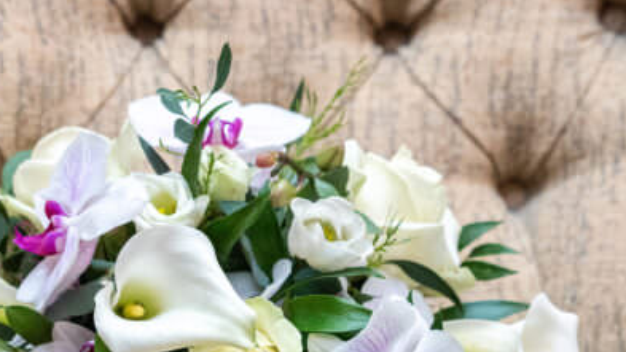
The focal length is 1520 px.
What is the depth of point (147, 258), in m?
0.56
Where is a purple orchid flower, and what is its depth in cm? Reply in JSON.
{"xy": [75, 219], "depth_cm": 59.0}
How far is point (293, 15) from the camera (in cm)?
80.4
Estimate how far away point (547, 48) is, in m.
0.81
